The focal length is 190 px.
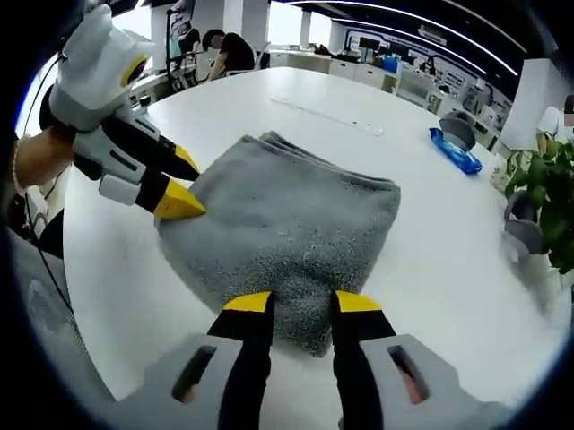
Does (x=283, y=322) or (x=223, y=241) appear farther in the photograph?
(x=223, y=241)

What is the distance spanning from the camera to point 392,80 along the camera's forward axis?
1.886 metres

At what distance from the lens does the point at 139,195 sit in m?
0.105

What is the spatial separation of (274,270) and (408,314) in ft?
0.423

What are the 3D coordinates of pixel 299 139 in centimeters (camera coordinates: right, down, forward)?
(0.4, -11.5, 29.7)

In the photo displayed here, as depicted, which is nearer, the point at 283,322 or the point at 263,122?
the point at 283,322

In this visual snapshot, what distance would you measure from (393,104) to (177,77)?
220.7 cm

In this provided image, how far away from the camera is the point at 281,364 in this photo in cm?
10.3

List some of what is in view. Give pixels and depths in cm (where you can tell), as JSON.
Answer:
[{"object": "towel", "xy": [282, 225], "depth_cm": 14.1}, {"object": "plant", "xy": [547, 197]}, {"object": "blue packet", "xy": [456, 151]}]

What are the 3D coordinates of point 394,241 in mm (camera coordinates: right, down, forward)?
(104, 34, 181)

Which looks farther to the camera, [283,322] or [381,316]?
[283,322]

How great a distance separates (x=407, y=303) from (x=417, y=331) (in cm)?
3.1

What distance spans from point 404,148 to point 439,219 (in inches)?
7.21

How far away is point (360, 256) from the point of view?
0.123 meters

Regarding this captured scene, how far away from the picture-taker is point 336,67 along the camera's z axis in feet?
6.857

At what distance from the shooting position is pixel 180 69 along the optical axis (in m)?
1.380

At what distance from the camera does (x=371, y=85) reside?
1.977 meters

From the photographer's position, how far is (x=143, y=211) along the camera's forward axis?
0.179 meters
